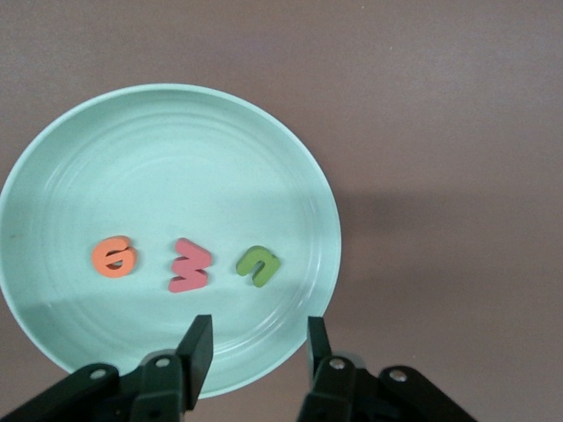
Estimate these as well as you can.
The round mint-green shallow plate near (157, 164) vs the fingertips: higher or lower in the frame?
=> The round mint-green shallow plate near (157, 164) is higher in the frame.
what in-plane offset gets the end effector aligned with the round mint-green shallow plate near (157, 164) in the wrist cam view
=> In the wrist camera view, aligning the jaws with the round mint-green shallow plate takes a move of 7 cm left and 8 cm up.
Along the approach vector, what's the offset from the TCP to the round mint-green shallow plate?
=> Along the tool axis, the round mint-green shallow plate sits beyond the tool tip by 6 cm.
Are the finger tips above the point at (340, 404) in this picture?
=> Yes.
